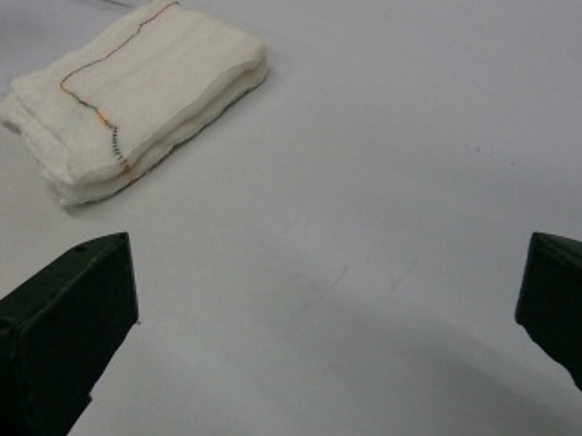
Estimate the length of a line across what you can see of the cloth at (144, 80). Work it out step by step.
True size ~ 13.2 cm
Edges: (36, 157), (225, 24)
Size in the image = sqrt((225 - 36)**2 + (157 - 24)**2) = 231 px
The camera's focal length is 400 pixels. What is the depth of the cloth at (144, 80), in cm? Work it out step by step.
Depth = focal length * true size / size in the image = 400 * 13.2 / 231 = 22.9 cm
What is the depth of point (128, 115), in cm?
20.5
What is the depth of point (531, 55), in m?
0.194
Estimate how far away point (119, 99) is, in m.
0.215
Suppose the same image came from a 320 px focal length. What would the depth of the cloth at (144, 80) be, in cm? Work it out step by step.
Depth = focal length * true size / size in the image = 320 * 13.2 / 231 = 18.3 cm
